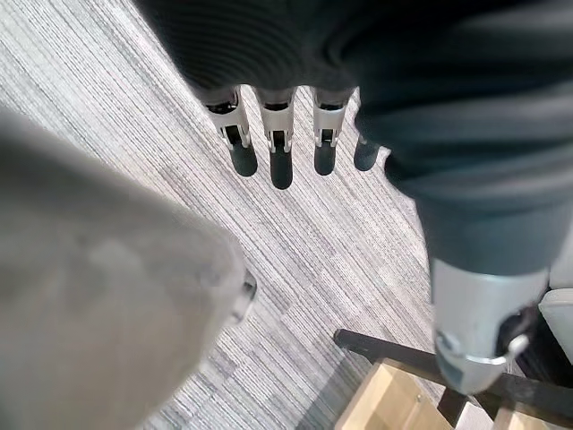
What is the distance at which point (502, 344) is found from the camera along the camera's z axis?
0.064 metres

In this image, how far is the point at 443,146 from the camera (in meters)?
0.049

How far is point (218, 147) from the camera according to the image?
43.0 cm

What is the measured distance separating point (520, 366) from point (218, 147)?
32.35 inches

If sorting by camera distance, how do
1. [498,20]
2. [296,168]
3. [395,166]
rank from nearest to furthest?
[498,20]
[395,166]
[296,168]

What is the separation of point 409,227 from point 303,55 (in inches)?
22.48

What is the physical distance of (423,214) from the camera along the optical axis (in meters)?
0.061

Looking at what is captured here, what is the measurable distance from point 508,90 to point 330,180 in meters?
0.478

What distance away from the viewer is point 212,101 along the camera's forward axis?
0.318 feet

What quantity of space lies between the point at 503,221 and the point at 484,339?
1.31 inches

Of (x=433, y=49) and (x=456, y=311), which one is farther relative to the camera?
(x=456, y=311)

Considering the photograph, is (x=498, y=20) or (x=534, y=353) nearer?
(x=498, y=20)

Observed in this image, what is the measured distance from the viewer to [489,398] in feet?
0.795

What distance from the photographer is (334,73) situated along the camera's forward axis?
0.065m

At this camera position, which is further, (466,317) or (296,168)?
(296,168)

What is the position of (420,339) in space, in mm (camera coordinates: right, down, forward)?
(253, 232, 538)

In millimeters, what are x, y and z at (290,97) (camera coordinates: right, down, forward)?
(-1, -46, 97)

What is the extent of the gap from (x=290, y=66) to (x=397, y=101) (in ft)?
0.106

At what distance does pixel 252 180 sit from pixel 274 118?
33.5cm

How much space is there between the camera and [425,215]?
0.060m

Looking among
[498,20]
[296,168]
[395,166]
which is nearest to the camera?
[498,20]

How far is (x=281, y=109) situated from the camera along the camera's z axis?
106 mm

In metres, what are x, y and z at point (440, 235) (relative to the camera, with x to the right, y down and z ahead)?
(0.032, 0.002, 0.058)
